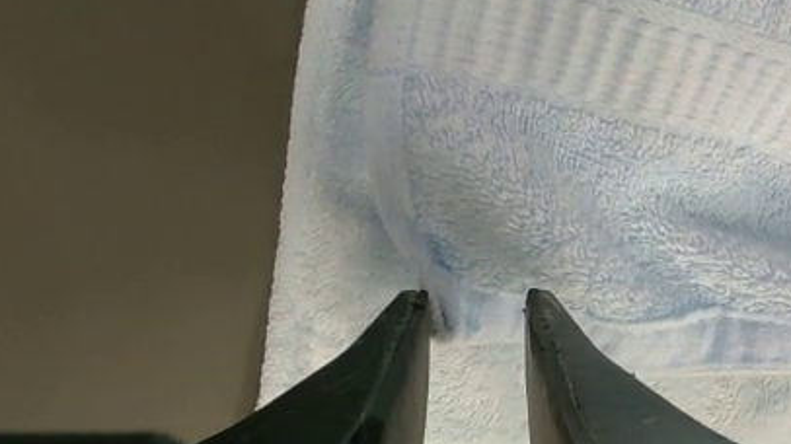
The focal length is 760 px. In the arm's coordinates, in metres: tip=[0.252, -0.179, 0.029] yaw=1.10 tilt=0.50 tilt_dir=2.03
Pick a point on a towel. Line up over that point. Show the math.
Towel: pixel (690, 39)
Where the gripper would land: (451, 267)
Offset right in the picture ≈ 0.048 m
Offset up in the picture ≈ 0.046 m
Picture right, in the arm's axes = (cos(yaw), sin(yaw)) = (cos(1.10), sin(1.10)) = (0.454, 0.891)
Picture up, in the arm's axes = (-sin(yaw), cos(yaw)) = (-0.891, 0.454)
Move = offset right · picture right + offset up · picture up = 0.048 · (0.454, 0.891) + 0.046 · (-0.891, 0.454) = (-0.019, 0.064) m
Target = tip + move = (0.252, -0.179) + (-0.019, 0.064) = (0.233, -0.115) m
Distance to move = √((-0.019)² + 0.064²) = 0.067 m
Lined up before moving (within 0.02 m)? 0.067 ≥ 0.02, so no
